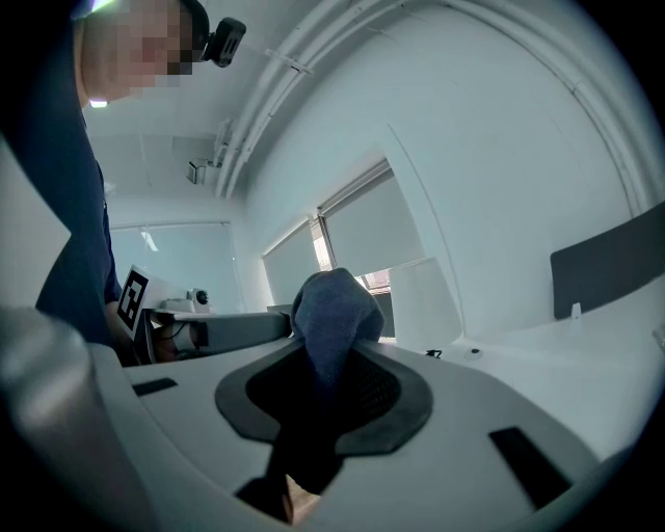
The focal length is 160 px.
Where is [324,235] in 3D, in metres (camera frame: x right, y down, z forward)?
(-0.066, -0.234, 1.318)

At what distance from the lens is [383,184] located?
915 millimetres

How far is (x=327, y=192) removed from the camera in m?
1.124

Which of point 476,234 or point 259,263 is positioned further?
point 259,263

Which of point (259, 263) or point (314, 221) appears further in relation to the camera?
point (259, 263)

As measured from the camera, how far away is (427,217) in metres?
0.615

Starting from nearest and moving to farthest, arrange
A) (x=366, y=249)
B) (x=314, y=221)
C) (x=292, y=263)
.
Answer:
1. (x=366, y=249)
2. (x=314, y=221)
3. (x=292, y=263)

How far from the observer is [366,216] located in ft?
3.421

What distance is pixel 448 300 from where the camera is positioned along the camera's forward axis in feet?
0.906

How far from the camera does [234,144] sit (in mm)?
1297

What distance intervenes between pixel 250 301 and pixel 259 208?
4.272ft

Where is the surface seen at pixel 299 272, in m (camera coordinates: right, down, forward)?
(-0.339, 0.104, 1.606)

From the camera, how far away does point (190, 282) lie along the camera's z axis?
1695 mm

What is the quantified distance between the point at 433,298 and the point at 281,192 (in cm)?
156.4

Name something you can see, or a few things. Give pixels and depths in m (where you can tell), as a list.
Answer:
- lamp [425, 302]: 0.288 m
- cloth [333, 307]

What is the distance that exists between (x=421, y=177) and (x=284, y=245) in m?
1.523

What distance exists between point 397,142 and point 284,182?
1.104 metres

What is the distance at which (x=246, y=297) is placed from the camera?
2052 mm
